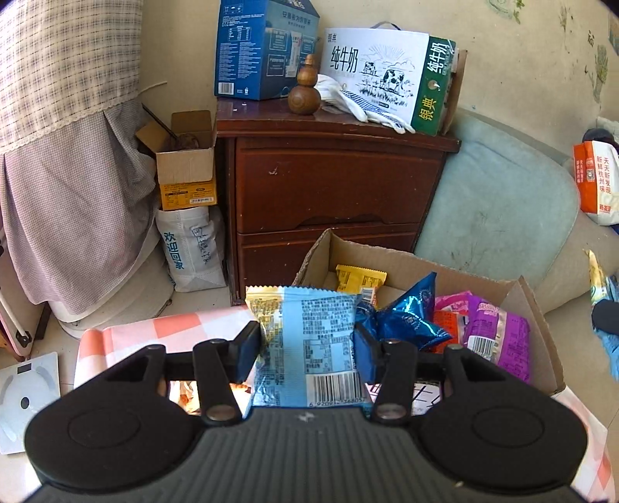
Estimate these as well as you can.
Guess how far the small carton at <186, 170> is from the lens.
around 0.535 metres
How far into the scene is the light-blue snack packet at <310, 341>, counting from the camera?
around 0.133 metres
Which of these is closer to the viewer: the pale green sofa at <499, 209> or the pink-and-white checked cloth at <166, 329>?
the pink-and-white checked cloth
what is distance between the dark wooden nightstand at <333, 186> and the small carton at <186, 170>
around 0.299 metres
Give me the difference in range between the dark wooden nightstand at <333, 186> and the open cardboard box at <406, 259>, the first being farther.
around 0.157 metres
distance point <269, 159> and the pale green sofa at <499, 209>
around 0.430 metres
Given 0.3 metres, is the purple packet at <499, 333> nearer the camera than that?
yes
